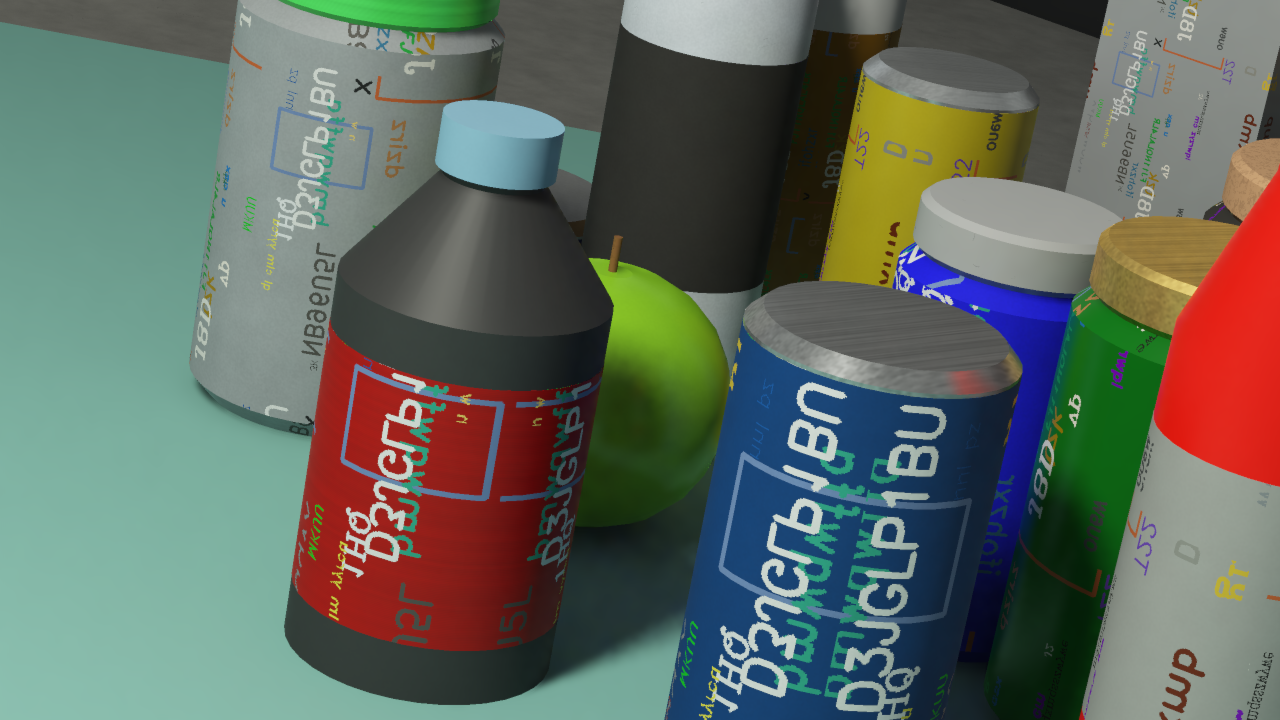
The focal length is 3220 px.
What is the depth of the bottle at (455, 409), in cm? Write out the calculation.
True span ≈ 14.9 cm
Endpoints: (407, 700), (506, 103)
Apparent span = √((506 - 407)² + (700 - 103)²) = 605 px
Distance from the camera = focal length · true span / apparent span = 3220 · 14.9 / 605 = 79.3 cm
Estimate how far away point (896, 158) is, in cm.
93.1
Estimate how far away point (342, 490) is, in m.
0.787
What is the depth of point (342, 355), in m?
0.783
